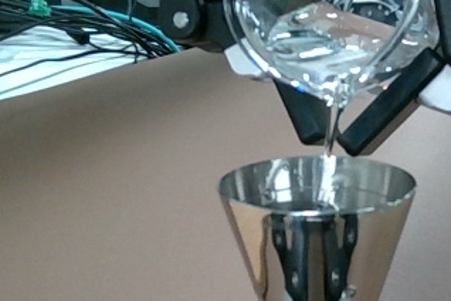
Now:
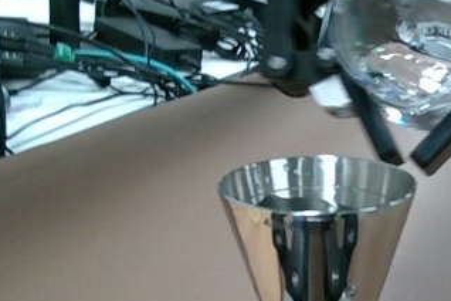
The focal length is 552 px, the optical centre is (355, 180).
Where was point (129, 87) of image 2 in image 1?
[110, 44]
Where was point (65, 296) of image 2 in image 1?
[6, 253]
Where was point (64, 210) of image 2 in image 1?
[19, 166]
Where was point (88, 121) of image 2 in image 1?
[61, 77]
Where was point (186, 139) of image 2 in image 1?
[161, 98]
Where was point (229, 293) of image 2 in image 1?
[184, 255]
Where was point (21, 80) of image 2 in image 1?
out of view
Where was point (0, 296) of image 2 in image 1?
out of view
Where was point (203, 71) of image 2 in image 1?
hidden
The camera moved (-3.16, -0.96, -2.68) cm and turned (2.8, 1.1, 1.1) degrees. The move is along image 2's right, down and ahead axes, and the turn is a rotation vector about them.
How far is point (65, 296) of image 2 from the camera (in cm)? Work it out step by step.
Same point in image 1: (6, 253)
Lens distortion: small
Corrected for the turn = (6, 253) rotated by (-2.8, -1.1, -1.1) degrees = (-10, 289)
Disparity in x = -10 - 65 = -75 px
Pixels from centre = -10 - 355 = -365 px
Depth = (focal length * move right - pixels from centre * move ahead) / disparity = (552 * (-3.16) - (-365) * (-2.68)) / (-75) = (-1744.32 - 978.2) / (-75) = -2722.52 / (-75) = 36.3 cm
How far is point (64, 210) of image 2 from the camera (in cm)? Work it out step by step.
Same point in image 1: (19, 166)
Lens distortion: small
Corrected for the turn = (19, 166) rotated by (-2.8, -1.1, -1.1) degrees = (4, 200)
Disparity in x = 4 - 64 = -60 px
Pixels from centre = 4 - 355 = -351 px
Depth = (focal length * move right - pixels from centre * move ahead) / disparity = (552 * (-3.16) - (-351) * (-2.68)) / (-60) = (-1744.32 - 940.68) / (-60) = -2685 / (-60) = 44.8 cm
